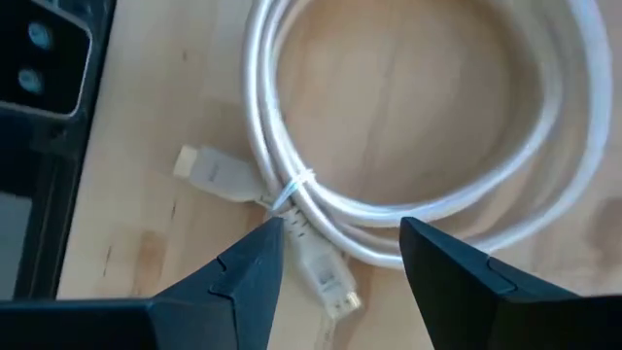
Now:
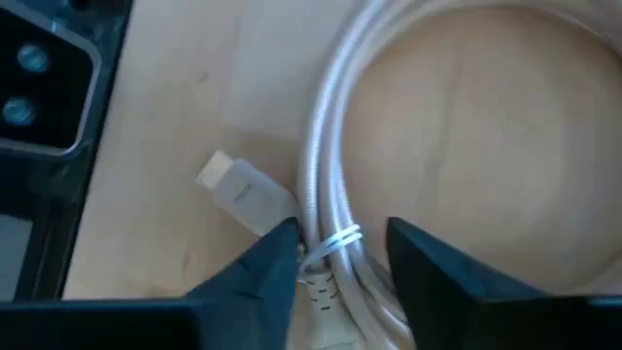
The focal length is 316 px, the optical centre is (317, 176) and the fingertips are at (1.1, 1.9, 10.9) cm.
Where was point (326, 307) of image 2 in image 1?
[300, 234]
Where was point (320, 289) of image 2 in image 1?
[292, 222]
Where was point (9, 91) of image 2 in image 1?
[21, 63]
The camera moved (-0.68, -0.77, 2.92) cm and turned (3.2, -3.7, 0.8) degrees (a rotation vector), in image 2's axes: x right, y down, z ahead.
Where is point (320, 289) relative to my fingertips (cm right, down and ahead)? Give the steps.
In image 1: (292, 222)
Lens distortion: small
With the camera's turn undone = (292, 222) rotated by (-3.2, 3.7, -0.8) degrees = (313, 240)
Parallax in y = 240 - 289 = -49 px
Pixels from centre = 240 - 176 = 64 px
Depth = (focal length × move down - pixels from centre × move ahead) / parallax = (316 × (-0.77) - 64 × 2.92) / (-49) = (-243.32 - 186.88) / (-49) = -430.2 / (-49) = 8.8 cm
Right of the camera = (x - centre x) × depth / focal length = (320 - 317) × 8.8 / 316 = 0.1 cm
Down from the camera = (y - centre y) × depth / focal length = (289 - 176) × 8.8 / 316 = 3.1 cm
From the fingertips = (right, down, depth) - fingertips = (0.1, 3.1, 8.8) - (1.1, 1.9, 10.9) = (-1.0, 1.2, -2.1) cm
Is that point where the fingertips would close? yes
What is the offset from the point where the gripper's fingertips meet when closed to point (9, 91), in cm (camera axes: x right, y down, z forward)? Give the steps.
In image 1: (21, 63)
Lens distortion: small
With the camera's turn undone = (21, 63) rotated by (-3.2, 3.7, -0.8) degrees = (60, 92)
Parallax in x = 60 - 9 = 51 px
Pixels from centre = 60 - 317 = -257 px
Depth = (focal length × move right - pixels from centre × move ahead) / parallax = (316 × (-0.68) - (-257) × 2.92) / 51 = (-214.88 - (-750.44)) / 51 = 535.56 / 51 = 10.5 cm
Right of the camera ≈ -10.4 cm
Down from the camera ≈ -2.8 cm
From the fingertips = (right, down, depth) - fingertips = (-10.4, -2.8, 10.5) - (1.1, 1.9, 10.9) = (-11.5, -4.7, -0.4) cm
Is that point where the fingertips would close? no
